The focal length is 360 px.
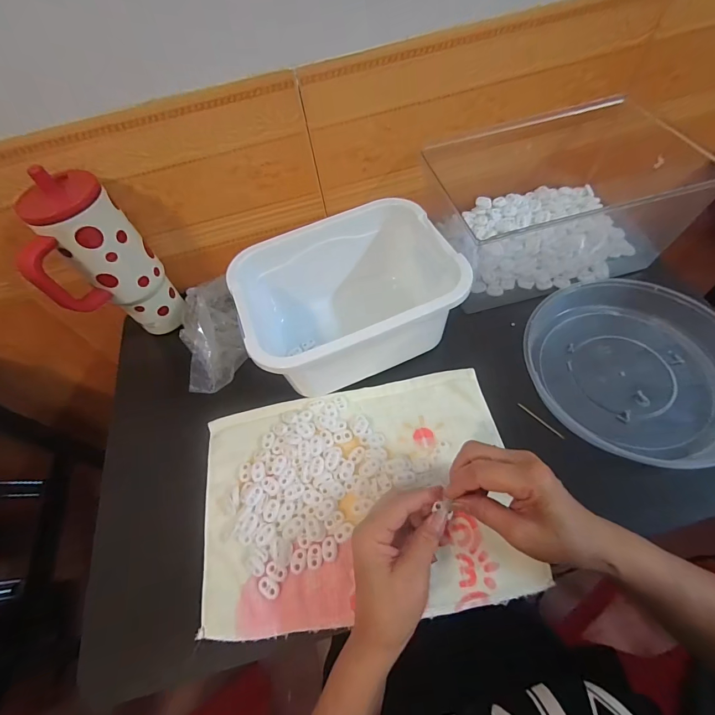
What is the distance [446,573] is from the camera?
13.48 inches

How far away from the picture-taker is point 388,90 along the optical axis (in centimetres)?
45.0

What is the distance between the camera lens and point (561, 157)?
0.584 m

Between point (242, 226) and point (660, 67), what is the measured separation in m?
0.622

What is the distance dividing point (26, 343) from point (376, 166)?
65.7 centimetres

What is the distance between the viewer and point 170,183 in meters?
0.465

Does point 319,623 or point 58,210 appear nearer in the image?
point 319,623

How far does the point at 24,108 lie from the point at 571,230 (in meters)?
0.868

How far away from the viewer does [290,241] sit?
46.7 centimetres

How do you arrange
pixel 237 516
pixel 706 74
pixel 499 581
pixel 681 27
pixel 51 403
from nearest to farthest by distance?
1. pixel 499 581
2. pixel 237 516
3. pixel 681 27
4. pixel 706 74
5. pixel 51 403

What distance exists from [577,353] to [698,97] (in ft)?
1.808

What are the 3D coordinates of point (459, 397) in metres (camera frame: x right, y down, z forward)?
(0.124, 0.048, 0.436)

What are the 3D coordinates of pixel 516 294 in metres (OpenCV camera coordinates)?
(0.225, -0.089, 0.510)

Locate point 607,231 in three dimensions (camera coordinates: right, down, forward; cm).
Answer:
(37.5, -18.9, 53.8)

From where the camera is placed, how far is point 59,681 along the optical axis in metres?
0.881

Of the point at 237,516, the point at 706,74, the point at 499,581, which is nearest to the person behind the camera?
the point at 499,581

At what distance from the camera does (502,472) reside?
281mm

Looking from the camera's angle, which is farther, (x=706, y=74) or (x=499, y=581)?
(x=706, y=74)

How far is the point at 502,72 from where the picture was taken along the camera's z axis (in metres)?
0.457

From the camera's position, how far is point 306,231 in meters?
0.468

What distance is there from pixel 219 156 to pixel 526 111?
0.426 metres

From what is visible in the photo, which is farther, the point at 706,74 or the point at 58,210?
the point at 706,74

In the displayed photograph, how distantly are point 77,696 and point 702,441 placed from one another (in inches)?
55.60
